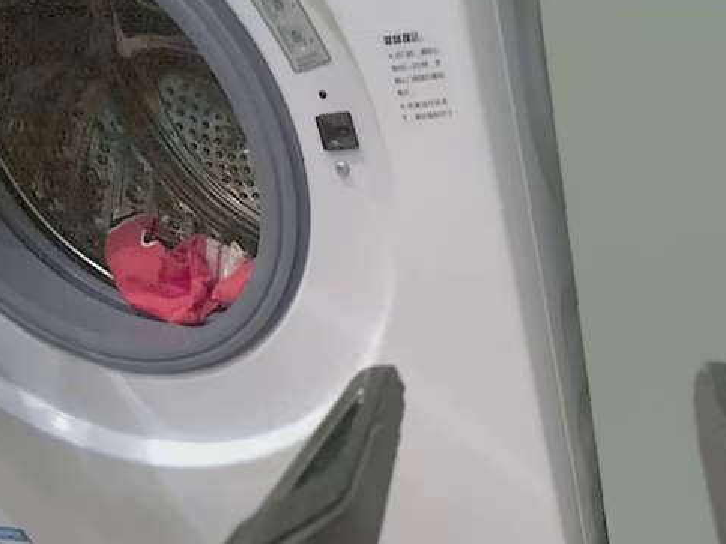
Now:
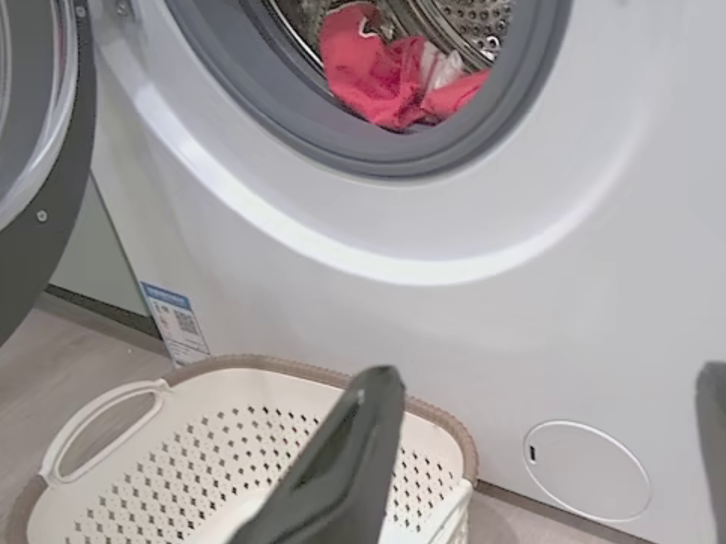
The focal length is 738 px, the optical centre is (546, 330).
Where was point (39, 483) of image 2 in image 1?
out of view
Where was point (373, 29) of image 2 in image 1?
[156, 237]
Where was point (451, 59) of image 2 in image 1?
[232, 249]
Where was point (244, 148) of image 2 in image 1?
[47, 372]
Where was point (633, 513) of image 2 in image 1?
out of view
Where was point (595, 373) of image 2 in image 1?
[425, 502]
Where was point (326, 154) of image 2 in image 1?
[127, 361]
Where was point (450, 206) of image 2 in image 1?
[253, 383]
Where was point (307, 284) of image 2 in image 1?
[137, 487]
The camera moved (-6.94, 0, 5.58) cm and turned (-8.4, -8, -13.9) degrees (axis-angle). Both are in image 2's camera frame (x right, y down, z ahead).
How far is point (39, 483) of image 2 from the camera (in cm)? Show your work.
In image 1: out of view, so can't triangulate
Estimated depth: about 53.4 cm
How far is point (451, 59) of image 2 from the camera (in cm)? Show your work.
In image 1: (232, 249)
Lens distortion: small
Without the rotation = (232, 249) rotated by (8.4, 8, 13.9) degrees = (379, 83)
Parallax in x = 379 - 451 = -72 px
Pixels from centre = 379 - 546 = -167 px
Depth = (focal length * move right - pixels from centre * move ahead) / parallax = (738 * (-6.94) - (-167) * 5.58) / (-72) = (-5121.72 - (-931.86)) / (-72) = -4189.86 / (-72) = 58.2 cm
